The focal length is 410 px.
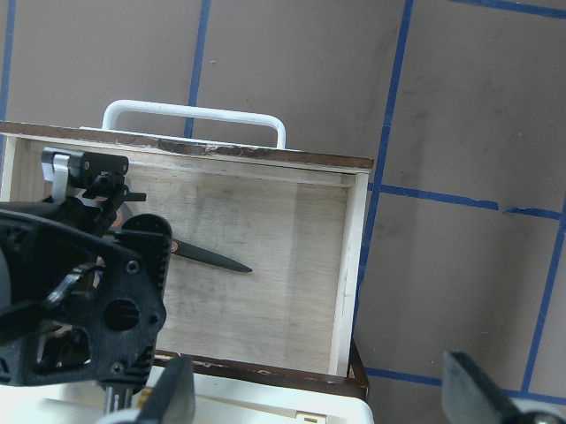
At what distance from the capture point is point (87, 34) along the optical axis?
1.657ft

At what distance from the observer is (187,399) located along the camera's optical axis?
0.453 ft

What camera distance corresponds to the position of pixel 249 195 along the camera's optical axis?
40.5 centimetres

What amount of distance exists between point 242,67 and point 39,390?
1.288ft

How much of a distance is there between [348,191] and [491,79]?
9.91 inches

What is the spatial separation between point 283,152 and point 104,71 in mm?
307

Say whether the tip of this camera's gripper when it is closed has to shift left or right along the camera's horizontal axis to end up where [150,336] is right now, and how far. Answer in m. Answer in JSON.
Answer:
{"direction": "left", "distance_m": 0.084}

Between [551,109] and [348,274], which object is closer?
[348,274]

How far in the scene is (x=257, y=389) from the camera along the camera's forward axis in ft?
1.039

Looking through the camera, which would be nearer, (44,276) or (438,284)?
(44,276)

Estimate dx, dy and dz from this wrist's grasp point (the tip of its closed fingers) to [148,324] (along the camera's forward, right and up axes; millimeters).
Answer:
(58, -85, -1)

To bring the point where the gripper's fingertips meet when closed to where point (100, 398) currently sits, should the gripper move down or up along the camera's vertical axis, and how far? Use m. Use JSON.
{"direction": "down", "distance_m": 0.068}

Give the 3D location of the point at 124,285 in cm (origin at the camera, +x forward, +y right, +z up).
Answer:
(21.3, -8.3, -3.8)

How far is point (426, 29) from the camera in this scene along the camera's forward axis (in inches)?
19.31

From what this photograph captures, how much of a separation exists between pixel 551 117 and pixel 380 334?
340 mm

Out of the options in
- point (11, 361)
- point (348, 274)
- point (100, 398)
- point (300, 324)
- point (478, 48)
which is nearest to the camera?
point (11, 361)

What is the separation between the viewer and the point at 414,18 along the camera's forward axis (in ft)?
1.607

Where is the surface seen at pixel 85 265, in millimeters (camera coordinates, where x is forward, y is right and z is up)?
(214, -104, -27)

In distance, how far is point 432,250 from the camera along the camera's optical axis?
51.7 centimetres

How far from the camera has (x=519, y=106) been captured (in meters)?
0.496

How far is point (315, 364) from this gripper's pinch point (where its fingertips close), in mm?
261

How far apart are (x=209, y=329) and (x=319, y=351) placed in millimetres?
111

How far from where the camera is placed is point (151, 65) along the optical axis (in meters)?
0.506

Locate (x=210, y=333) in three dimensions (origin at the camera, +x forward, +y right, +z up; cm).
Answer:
(40.4, -7.3, -11.8)

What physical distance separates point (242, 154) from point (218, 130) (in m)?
0.189

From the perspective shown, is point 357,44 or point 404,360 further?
point 404,360

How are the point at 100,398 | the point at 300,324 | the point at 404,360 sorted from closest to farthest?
the point at 100,398 < the point at 300,324 < the point at 404,360
